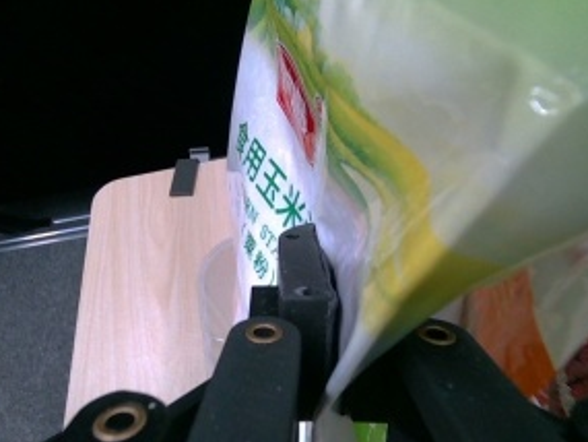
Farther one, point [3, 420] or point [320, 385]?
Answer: point [3, 420]
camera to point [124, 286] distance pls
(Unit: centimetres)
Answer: 34.4
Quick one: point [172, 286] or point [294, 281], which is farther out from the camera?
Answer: point [172, 286]
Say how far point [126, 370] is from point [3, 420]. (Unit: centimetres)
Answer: 85.3
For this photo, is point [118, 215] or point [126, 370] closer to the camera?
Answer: point [126, 370]
